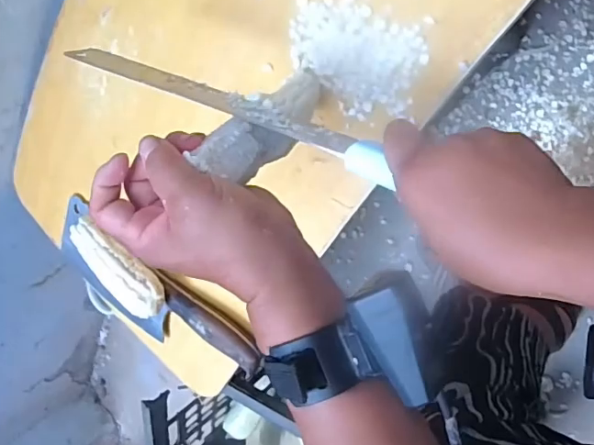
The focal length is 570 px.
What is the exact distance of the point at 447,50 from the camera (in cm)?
36.8

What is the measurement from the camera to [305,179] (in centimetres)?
46.6

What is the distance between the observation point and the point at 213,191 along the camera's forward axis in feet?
0.916

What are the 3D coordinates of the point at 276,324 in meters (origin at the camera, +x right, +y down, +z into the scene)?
(-0.011, 0.052, 0.292)

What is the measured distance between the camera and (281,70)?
17.32 inches

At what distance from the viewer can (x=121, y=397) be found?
4.055 ft

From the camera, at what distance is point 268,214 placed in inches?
11.48

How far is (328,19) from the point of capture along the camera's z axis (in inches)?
16.00

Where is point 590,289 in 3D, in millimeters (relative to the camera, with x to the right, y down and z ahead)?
(121, 27, 211)

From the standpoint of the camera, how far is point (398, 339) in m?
0.272

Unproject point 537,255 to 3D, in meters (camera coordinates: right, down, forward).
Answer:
(0.103, 0.014, 0.228)

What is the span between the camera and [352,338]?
0.290 m
